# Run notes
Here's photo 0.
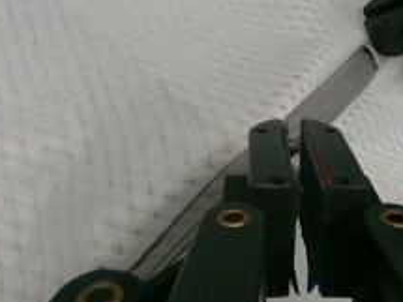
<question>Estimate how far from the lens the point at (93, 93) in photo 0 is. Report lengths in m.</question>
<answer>0.168 m</answer>
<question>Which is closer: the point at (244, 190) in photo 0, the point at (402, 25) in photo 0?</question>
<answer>the point at (244, 190) in photo 0</answer>
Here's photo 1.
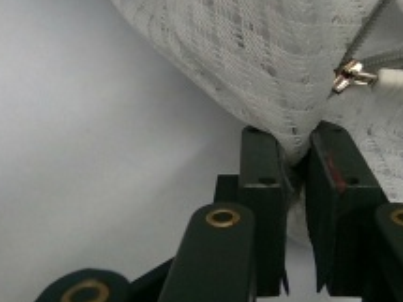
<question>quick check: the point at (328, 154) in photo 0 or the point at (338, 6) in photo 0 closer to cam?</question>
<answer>the point at (328, 154) in photo 0</answer>
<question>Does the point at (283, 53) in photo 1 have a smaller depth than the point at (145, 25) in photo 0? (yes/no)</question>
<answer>yes</answer>
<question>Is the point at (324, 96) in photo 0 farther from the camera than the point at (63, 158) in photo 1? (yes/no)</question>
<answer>yes</answer>
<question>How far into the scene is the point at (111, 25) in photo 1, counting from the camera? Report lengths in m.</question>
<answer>0.139 m</answer>
